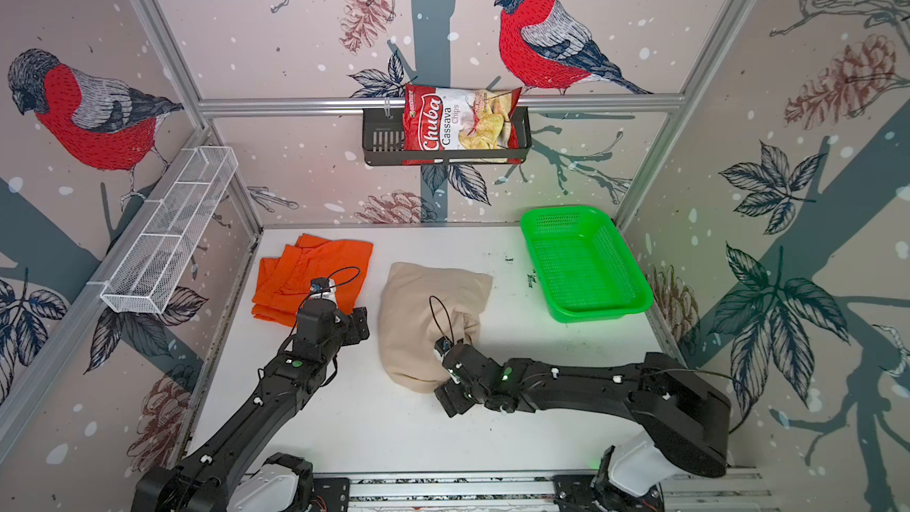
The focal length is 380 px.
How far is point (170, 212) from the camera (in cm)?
81.7
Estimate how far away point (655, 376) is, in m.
0.501
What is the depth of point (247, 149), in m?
1.067
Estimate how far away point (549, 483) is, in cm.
77.8
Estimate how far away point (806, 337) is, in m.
0.666
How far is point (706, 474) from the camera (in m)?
0.447
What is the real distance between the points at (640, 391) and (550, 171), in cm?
79.5
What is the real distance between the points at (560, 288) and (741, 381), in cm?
42.5
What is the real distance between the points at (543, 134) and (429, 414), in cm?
77.8
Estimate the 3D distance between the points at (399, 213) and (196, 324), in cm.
65.3
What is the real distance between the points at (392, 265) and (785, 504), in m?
0.998
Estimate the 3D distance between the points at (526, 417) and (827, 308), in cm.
56.0
